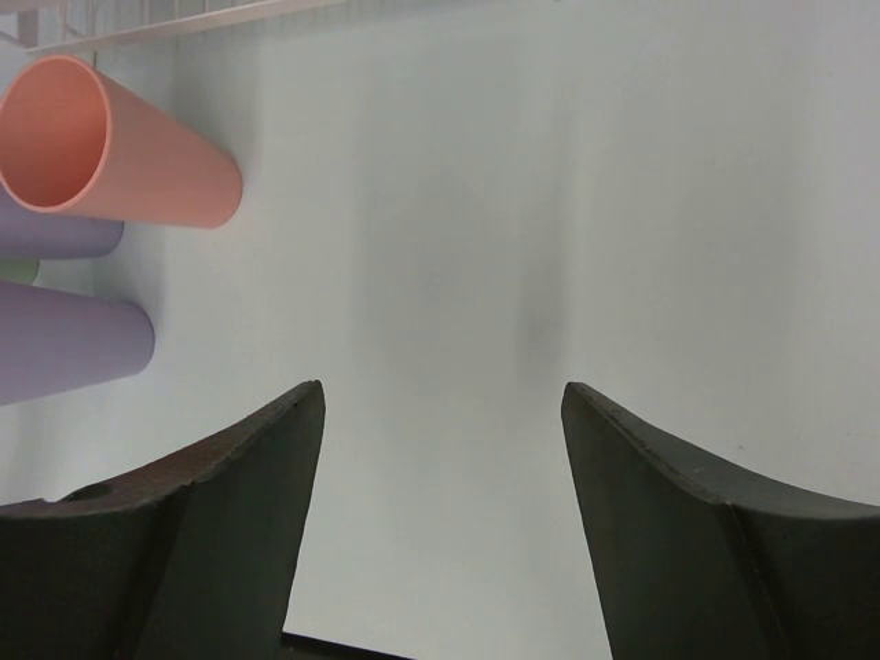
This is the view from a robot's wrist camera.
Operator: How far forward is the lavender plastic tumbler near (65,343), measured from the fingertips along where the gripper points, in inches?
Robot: 5.1 inches
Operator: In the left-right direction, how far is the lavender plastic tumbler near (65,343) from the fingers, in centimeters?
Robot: Left by 24.5 centimeters
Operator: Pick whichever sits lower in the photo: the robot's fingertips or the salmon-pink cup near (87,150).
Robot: The robot's fingertips
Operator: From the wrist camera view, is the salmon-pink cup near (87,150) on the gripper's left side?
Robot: Yes
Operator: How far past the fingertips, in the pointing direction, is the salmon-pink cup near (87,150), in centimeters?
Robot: 22.7 centimeters
